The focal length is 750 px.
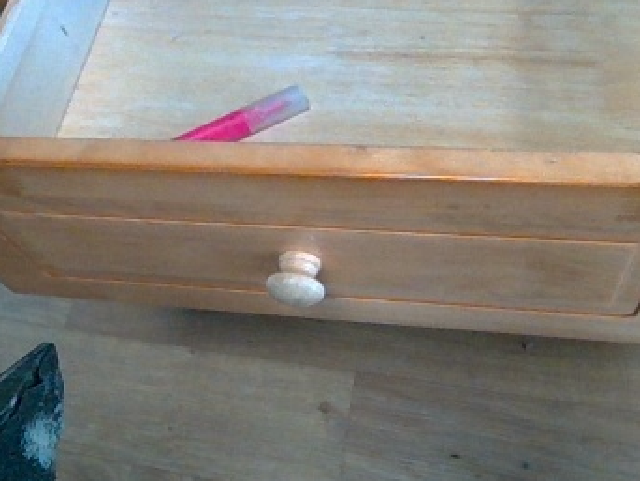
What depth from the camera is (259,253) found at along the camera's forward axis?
12.87 inches

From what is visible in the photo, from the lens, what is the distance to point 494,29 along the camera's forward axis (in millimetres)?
417

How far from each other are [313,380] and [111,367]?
0.618 feet

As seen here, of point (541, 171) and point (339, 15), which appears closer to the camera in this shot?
point (541, 171)

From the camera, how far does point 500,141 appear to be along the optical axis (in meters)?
0.384

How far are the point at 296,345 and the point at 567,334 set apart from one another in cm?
34.1

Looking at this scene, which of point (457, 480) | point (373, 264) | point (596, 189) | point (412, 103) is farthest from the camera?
point (457, 480)

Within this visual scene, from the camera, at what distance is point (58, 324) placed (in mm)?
715

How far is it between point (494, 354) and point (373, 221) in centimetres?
39.1

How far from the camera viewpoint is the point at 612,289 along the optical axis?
0.315m

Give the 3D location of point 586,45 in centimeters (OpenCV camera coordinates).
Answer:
(14.4, -10.6, 40.3)

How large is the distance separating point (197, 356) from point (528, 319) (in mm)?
392

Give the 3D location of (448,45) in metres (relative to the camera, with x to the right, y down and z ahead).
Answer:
(0.072, -0.110, 0.417)

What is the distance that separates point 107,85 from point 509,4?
0.791 feet

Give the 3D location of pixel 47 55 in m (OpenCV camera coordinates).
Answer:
(-0.154, -0.105, 0.411)

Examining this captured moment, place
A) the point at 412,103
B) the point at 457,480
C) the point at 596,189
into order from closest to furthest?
the point at 596,189 → the point at 412,103 → the point at 457,480

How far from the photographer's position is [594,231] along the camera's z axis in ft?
0.901

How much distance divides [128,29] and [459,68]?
8.16 inches

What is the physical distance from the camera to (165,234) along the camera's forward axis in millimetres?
323

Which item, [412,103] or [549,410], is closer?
[412,103]

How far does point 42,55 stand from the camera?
40.7 centimetres

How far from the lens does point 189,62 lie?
439 millimetres

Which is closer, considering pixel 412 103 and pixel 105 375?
pixel 412 103
